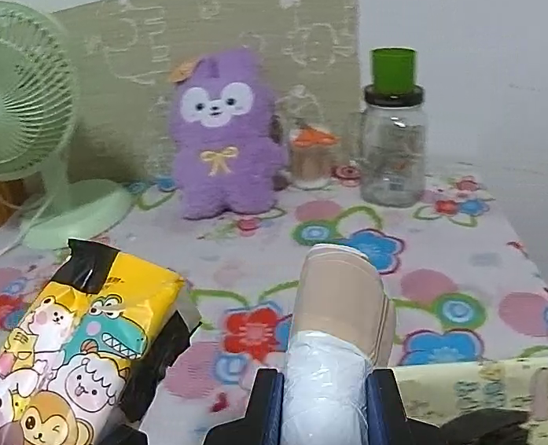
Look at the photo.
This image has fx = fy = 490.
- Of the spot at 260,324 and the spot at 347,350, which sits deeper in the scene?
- the spot at 260,324
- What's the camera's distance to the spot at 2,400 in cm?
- 11.7 cm
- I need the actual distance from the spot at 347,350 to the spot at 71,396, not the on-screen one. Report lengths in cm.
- 7.4 cm
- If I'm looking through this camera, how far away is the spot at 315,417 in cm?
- 10.3 cm
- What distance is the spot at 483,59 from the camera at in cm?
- 62.3 cm
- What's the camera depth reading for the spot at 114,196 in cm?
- 65.5 cm
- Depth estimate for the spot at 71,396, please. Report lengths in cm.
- 11.4 cm
